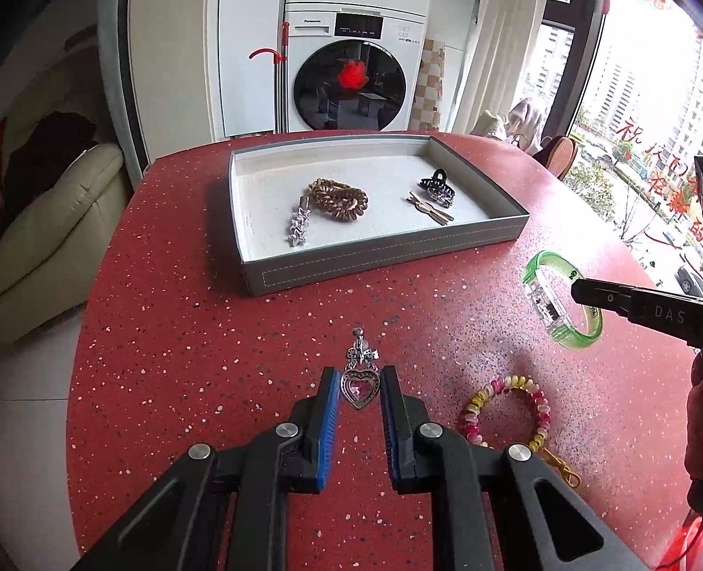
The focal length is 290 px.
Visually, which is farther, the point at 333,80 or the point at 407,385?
the point at 333,80

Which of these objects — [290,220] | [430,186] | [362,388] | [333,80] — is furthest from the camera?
[333,80]

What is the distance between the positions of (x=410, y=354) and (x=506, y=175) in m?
0.39

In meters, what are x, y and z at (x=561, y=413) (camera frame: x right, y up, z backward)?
(0.159, -0.095, -0.160)

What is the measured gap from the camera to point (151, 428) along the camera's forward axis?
138 mm

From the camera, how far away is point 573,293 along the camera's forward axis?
17.0 centimetres

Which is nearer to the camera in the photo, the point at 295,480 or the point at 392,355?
the point at 295,480

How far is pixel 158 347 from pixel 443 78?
1549mm

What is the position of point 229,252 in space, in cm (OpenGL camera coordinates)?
(-11.0, 3.1, -24.3)

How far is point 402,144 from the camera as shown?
38.4 cm

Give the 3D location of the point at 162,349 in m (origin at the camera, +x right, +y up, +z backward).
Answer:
(-0.140, -0.045, -0.176)

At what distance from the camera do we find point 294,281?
21.4 centimetres

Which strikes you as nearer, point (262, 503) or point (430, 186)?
point (262, 503)

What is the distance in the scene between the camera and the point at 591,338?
0.459 feet

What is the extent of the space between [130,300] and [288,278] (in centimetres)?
15.2

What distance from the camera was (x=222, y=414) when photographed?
0.500 ft

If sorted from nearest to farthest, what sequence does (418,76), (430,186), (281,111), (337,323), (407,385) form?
(407,385) → (337,323) → (430,186) → (281,111) → (418,76)

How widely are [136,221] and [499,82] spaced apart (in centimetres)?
132.2

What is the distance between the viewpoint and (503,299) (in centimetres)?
22.9

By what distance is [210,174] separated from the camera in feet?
1.12

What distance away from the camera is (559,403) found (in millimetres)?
165

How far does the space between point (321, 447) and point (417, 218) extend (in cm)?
25.6

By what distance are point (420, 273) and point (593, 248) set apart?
309 millimetres
